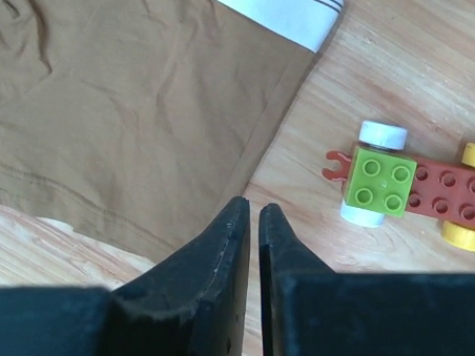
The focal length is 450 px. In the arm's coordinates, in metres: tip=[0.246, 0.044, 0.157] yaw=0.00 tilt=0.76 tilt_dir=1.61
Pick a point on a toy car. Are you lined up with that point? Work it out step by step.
Toy car: pixel (431, 183)
Where the gripper would land if it went straight down: (274, 156)
Offset right in the image: about 0.092 m
Offset up in the image: about -0.012 m
Image right, in the arm's axes = (cos(yaw), sin(yaw)) = (cos(0.00), sin(0.00)) = (1.000, 0.000)
Image up, in the arm's axes = (-sin(yaw), cos(yaw)) = (0.000, 1.000)
Move = offset right * image right + offset up * image up = 0.092 * (1.000, 0.000) + (-0.012) * (0.000, 1.000) = (0.092, -0.012) m
Goal = tip + move = (0.246, 0.044) + (0.092, -0.012) = (0.338, 0.032) m
Distance to move = sqrt(0.092^2 + (-0.012)^2) = 0.093 m
Lined up (within 0.02 m)? 0.093 >= 0.02, so no
